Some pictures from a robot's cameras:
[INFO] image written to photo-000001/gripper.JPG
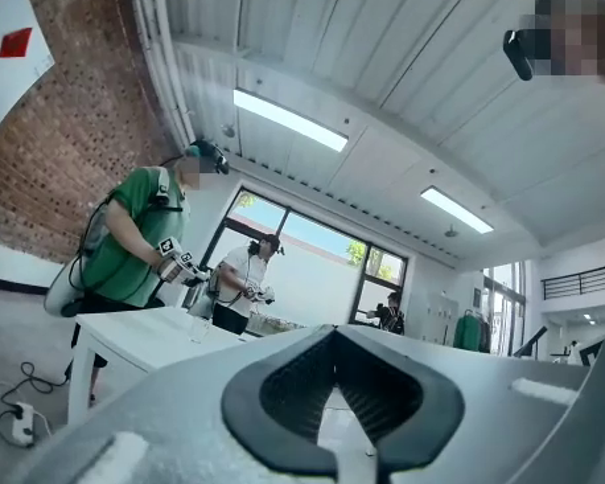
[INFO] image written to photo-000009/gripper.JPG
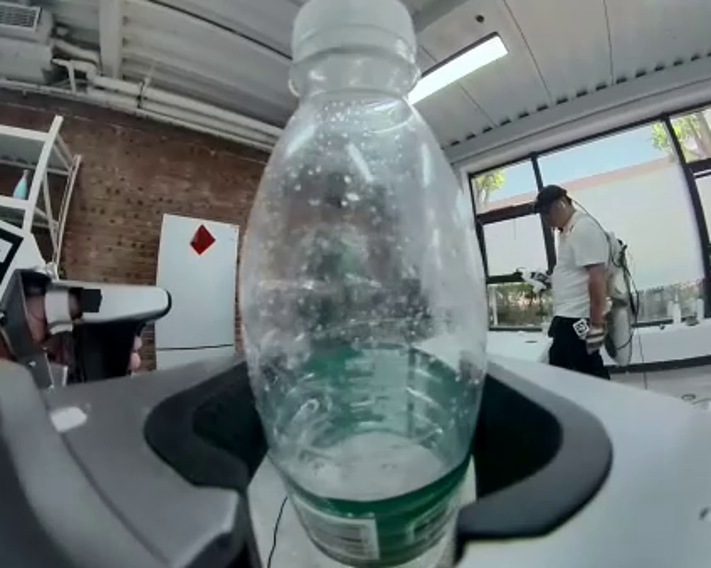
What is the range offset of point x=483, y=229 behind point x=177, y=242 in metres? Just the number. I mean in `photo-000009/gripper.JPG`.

1.55

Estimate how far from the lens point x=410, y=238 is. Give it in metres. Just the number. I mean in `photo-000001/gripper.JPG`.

3.41

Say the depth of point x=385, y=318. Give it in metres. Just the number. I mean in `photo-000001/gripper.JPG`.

2.71

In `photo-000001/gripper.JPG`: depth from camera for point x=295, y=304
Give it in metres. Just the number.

3.13

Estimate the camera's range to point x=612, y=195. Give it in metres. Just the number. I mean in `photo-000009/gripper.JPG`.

1.79

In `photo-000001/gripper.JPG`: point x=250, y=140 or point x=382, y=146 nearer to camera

point x=382, y=146

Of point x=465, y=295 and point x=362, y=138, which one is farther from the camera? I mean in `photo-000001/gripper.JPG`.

point x=465, y=295

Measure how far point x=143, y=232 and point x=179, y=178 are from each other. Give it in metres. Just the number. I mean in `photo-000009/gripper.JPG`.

0.56

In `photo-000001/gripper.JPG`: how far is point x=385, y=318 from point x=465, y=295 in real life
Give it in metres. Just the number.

2.47

